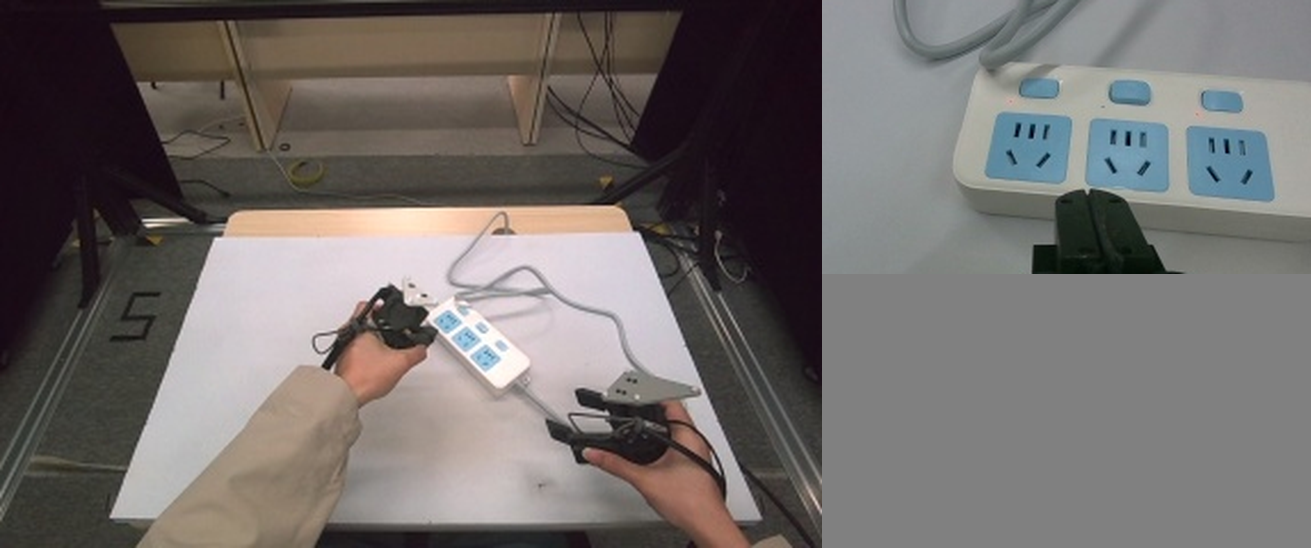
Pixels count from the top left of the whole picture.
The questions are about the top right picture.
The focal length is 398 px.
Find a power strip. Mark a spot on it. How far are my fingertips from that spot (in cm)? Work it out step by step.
Where the fingertips would meet: pixel (1089, 222), depth: about 11.4 cm
Power strip: pixel (1153, 150), depth: about 17.1 cm
Forward = object depth - fingertip depth = 17.1 - 11.4 = 5.7 cm
Right of the fingertips: about 3.3 cm
Down from the fingertips: about -2.7 cm
Straight-line distance = sqrt(forward^2 + right^2 + down^2) = sqrt(5.7^2 + 3.3^2 + (-2.7)^2) = 7.1 cm
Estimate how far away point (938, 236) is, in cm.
18.7
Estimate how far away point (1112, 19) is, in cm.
25.1
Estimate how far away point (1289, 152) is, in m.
0.169
